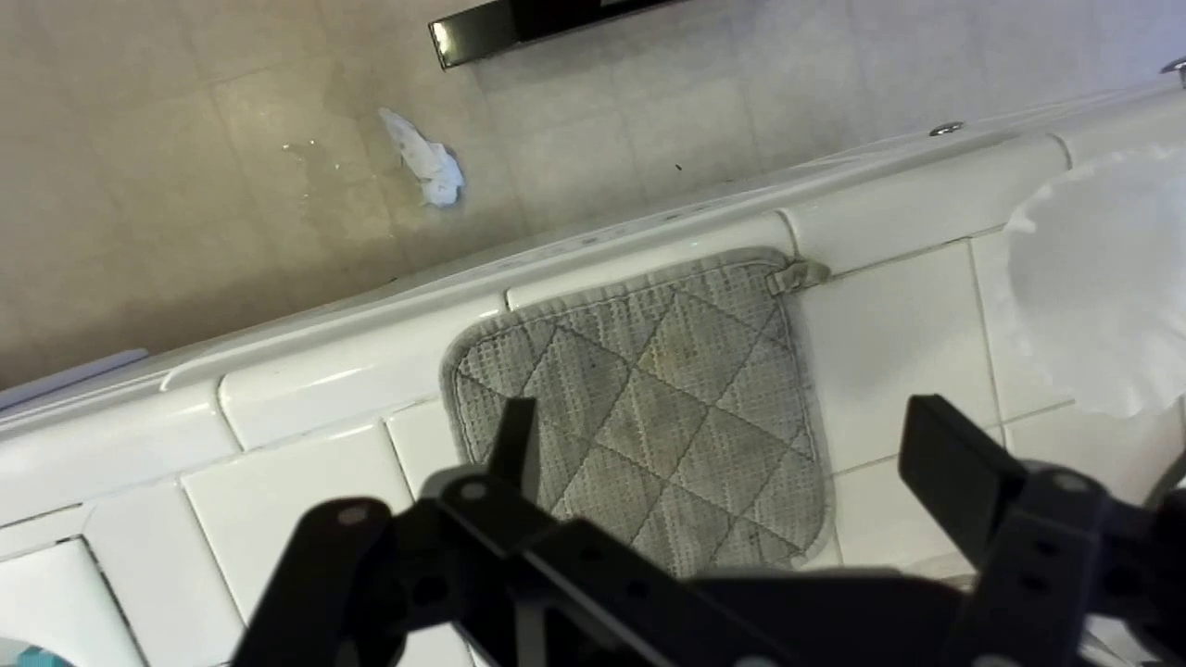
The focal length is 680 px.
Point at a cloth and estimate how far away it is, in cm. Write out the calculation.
Location: (658, 399)
Edges: (455, 435), (815, 402)
Size in pixels = sqrt((815 - 455)^2 + (435 - 402)^2) = 362 px
True size ≈ 20.1 cm
Distance from the camera = focal length * true size / size in pixels = 680 * 20.1 / 362 = 37.8 cm
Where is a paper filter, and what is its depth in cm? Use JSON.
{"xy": [1103, 287], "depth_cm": 37.8}
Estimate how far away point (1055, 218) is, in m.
0.368
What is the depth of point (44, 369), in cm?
127.9
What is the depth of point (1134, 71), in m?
1.254
